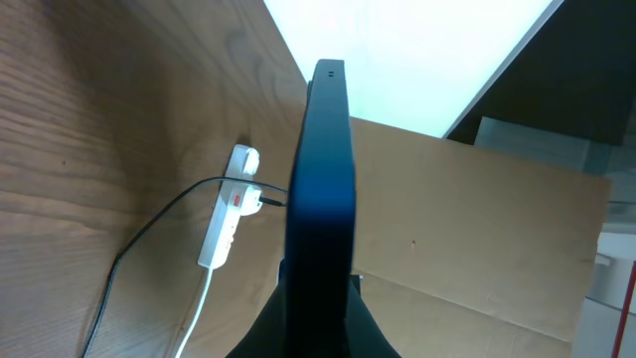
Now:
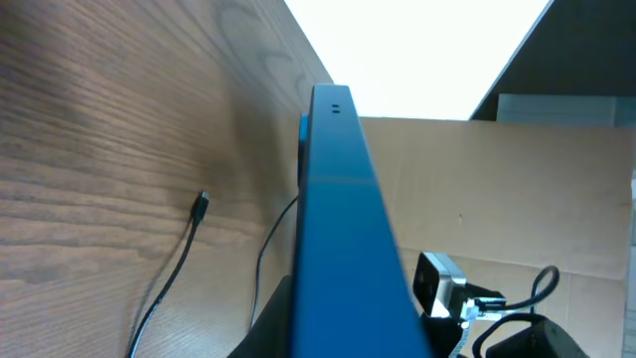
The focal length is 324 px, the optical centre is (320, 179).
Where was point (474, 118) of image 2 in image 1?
[449, 138]
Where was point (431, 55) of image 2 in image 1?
[410, 44]
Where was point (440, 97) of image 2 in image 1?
[416, 104]
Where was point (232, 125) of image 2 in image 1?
[65, 55]
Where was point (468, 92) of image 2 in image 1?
[447, 104]
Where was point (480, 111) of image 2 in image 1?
[457, 131]
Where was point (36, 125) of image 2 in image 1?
out of view
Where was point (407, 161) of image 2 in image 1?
[369, 170]
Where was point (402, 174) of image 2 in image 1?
[361, 183]
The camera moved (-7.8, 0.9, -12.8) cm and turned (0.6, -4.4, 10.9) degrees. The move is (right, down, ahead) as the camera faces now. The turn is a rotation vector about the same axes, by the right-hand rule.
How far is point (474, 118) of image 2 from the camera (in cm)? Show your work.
Match in image 1: (449, 138)
Lens distortion: small
Corrected for the turn = (449, 138) rotated by (-0.6, 4.4, -10.9) degrees = (468, 113)
Shift in x = 468 - 474 = -6 px, too small to triangulate
Depth ≈ 98.3 cm
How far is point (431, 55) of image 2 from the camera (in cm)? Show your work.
Match in image 1: (410, 44)
Lens distortion: small
Corrected for the turn = (410, 44) rotated by (-0.6, 4.4, -10.9) degrees = (409, 28)
Shift in y = 28 - 55 = -27 px
Pixels from centre = 28 - 179 = -151 px
Depth = (focal length * move down - pixels from centre * move ahead) / shift = (324 * 0.9 - (-151) * (-12.8)) / (-27) = (291.6 - 1932.8) / (-27) = -1641.2 / (-27) = 60.8 cm
